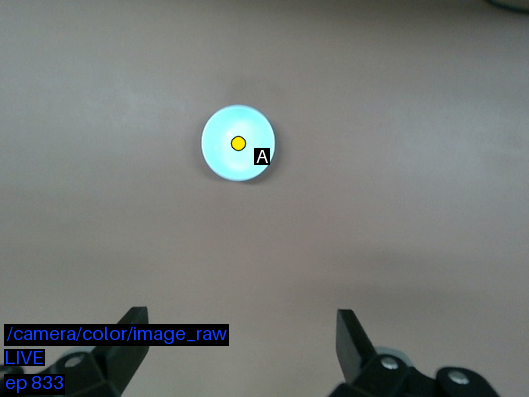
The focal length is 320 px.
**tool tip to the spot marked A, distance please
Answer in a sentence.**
Right now, the spot marked A is 41.8 cm from the gripper tips.

